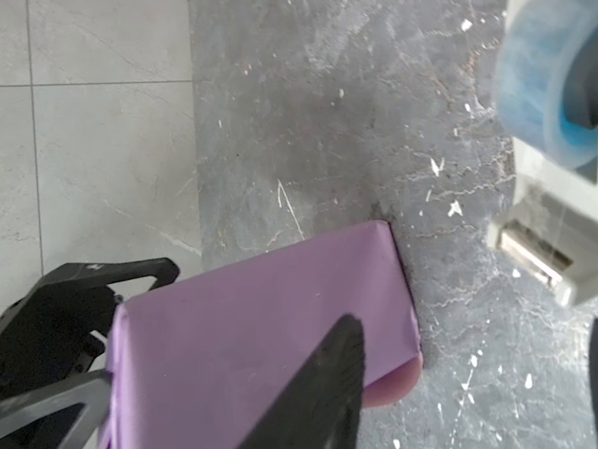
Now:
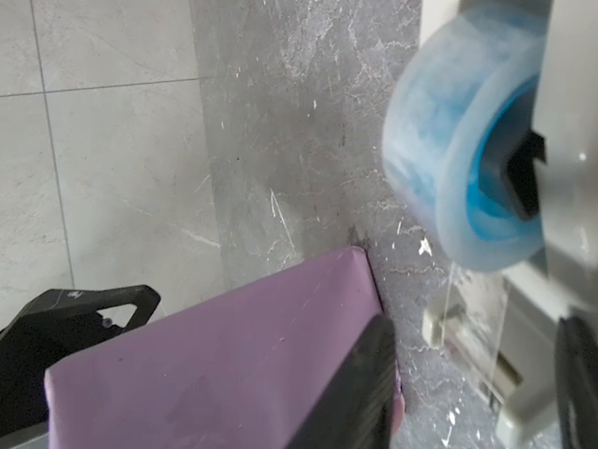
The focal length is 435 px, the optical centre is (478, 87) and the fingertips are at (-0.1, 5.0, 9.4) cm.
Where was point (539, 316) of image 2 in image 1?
[583, 221]
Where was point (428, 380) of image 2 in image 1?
[451, 331]
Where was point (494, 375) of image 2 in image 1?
[550, 265]
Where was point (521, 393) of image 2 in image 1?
[574, 269]
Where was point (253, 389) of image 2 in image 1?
[294, 335]
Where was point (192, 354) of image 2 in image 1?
[241, 303]
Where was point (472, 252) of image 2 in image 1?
[561, 149]
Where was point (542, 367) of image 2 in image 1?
[588, 255]
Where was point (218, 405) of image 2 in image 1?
[263, 348]
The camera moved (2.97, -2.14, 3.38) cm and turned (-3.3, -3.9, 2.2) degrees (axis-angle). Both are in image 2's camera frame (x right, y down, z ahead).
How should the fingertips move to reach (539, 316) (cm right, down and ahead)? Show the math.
In image 1: (583, 221)
Lens distortion: small
Corrected for the turn = (583, 221) rotated by (3.3, 3.9, -2.2) degrees = (618, 192)
Shift in y = 192 - 316 = -124 px
Pixels from centre = 192 - 87 = 105 px
Depth = (focal length * move down - pixels from centre * move ahead) / shift = (435 * (-2.14) - 105 * 3.38) / (-124) = (-930.9 - 354.9) / (-124) = -1285.8 / (-124) = 10.4 cm
Right of the camera ~ 1.5 cm
Down from the camera ~ 5.1 cm
Offset = (right, down, depth) - fingertips = (1.5, 5.1, 10.4) - (-0.1, 5.0, 9.4) = (1.6, 0.1, 1.0) cm
Between the fingers? maybe
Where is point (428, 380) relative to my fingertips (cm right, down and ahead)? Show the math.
In image 1: (451, 331)
Lens distortion: small
Corrected for the turn = (451, 331) rotated by (3.3, 3.9, -2.2) degrees = (490, 299)
Shift in y = 299 - 380 = -81 px
Pixels from centre = 299 - 87 = 212 px
Depth = (focal length * move down - pixels from centre * move ahead) / shift = (435 * (-2.14) - 212 * 3.38) / (-81) = (-930.9 - 716.56) / (-81) = -1647.46 / (-81) = 20.3 cm
Right of the camera ~ -2.3 cm
Down from the camera ~ 12.8 cm
Offset = (right, down, depth) - fingertips = (-2.3, 12.8, 20.3) - (-0.1, 5.0, 9.4) = (-2.2, 7.8, 10.9) cm
Between the fingers? no
